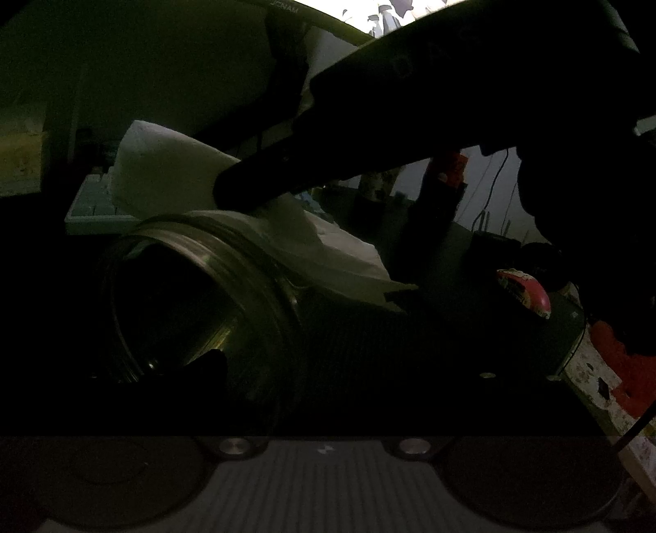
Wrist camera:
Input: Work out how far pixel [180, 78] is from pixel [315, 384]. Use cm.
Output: 55.6 cm
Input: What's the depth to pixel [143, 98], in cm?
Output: 40.6 cm
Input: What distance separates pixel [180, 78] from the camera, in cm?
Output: 42.4 cm
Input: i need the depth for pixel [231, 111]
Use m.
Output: 0.512 m
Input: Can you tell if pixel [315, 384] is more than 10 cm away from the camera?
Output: yes
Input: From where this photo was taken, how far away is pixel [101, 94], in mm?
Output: 353 mm
